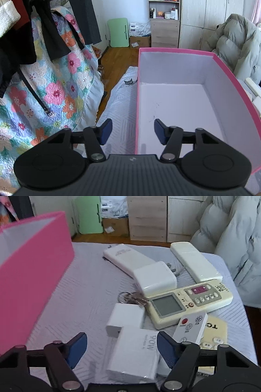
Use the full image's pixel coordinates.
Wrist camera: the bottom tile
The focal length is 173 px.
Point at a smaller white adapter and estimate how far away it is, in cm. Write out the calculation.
Position in the image: (125, 318)
Endpoints: (108, 319), (143, 323)
Span in pixels = √((143 − 108)² + (323 − 319)²) = 35 px
Actual span ≈ 4.2 cm
Depth = focal length × actual span ÷ span in pixels = 173 × 4.2 ÷ 35 = 20.8 cm
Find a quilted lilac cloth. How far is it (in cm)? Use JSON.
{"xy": [87, 287], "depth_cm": 29.5}
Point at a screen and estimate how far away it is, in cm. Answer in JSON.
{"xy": [167, 305], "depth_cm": 22.7}
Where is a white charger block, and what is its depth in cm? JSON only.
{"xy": [136, 355], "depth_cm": 16.5}
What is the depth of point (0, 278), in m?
0.161
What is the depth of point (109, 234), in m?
2.218
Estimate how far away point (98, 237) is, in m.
2.229
